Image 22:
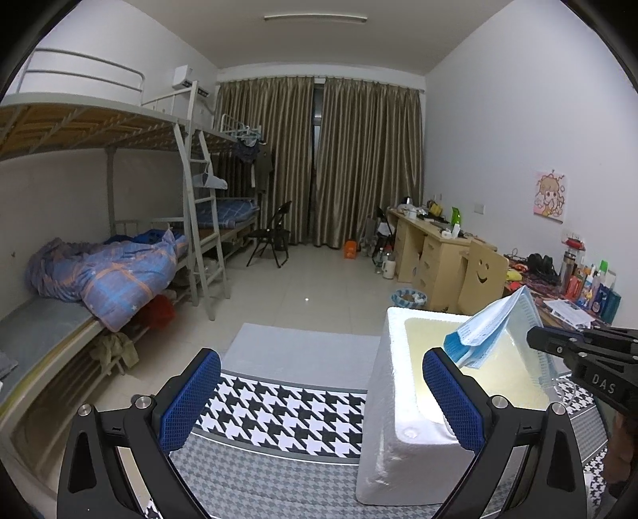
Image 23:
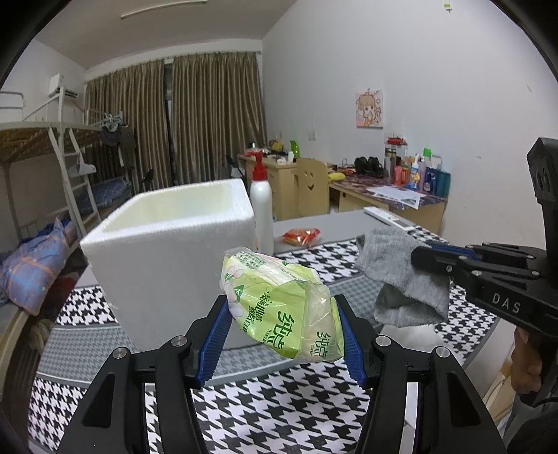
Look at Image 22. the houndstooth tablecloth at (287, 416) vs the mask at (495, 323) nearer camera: the mask
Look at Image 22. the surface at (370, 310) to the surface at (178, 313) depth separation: 0.34m
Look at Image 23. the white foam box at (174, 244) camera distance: 0.16m
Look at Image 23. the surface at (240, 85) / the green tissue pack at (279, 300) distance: 4.07m
